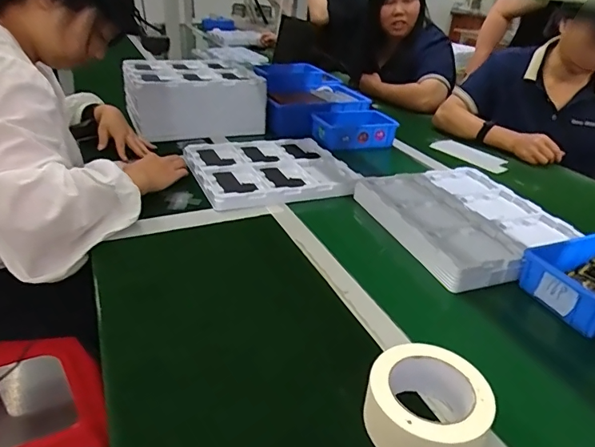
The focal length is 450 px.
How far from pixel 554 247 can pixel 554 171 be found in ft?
1.64

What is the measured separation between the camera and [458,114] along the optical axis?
1.23 meters

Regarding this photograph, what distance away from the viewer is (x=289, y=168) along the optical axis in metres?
0.95

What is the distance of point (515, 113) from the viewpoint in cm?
128.4

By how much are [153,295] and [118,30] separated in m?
0.62

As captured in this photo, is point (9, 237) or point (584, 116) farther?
point (584, 116)

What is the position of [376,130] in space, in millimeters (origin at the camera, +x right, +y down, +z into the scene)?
(200, -235, 1145)

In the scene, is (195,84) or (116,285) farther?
(195,84)

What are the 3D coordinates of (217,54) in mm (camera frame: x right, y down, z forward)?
(-412, -877, 2335)

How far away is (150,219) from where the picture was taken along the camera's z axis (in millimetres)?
763

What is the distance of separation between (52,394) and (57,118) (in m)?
0.96

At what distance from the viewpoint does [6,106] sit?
65.9 centimetres

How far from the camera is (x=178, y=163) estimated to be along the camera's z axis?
909 millimetres

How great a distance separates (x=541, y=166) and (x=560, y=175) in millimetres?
75

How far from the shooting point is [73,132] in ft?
3.71

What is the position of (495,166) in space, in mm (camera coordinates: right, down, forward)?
(476, -138, 1084)

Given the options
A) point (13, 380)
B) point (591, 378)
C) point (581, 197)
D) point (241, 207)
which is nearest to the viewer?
point (591, 378)

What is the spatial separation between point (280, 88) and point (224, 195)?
552mm

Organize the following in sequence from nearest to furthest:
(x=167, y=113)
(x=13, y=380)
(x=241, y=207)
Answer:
1. (x=241, y=207)
2. (x=167, y=113)
3. (x=13, y=380)

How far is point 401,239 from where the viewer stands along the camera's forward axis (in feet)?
2.33

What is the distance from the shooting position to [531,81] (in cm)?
125.0

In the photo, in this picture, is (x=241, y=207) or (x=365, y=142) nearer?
(x=241, y=207)

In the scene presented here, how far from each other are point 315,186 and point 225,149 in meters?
0.28
